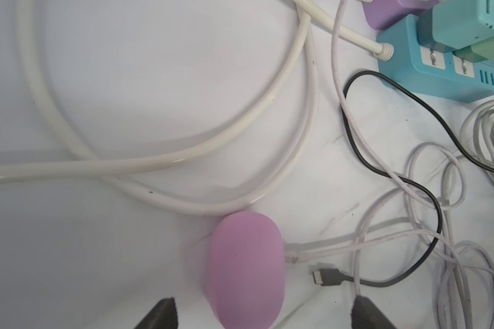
1. If you stood where the camera is, facing the same way, which way, left or right, would you turn your head to look straight at the teal power strip?
right
2. For the slowest grab of the plug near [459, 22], should the gripper parked at the left or right edge of the picture be used?
left
3. Which side should I shove the plug from, left or right, so it slides out of the frame across the more distant side edge?
right
4. To drop the teal power strip out of the shot soonest, which way should the camera pan, left or right?
left
